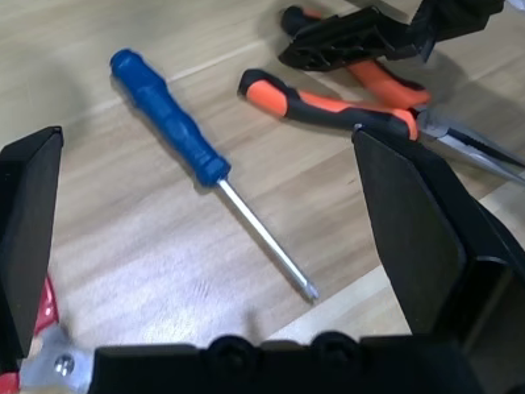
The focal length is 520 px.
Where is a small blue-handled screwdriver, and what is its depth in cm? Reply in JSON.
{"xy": [144, 83], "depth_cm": 26.8}
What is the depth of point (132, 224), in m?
0.245
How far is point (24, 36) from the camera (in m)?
0.294
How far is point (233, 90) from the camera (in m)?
0.291
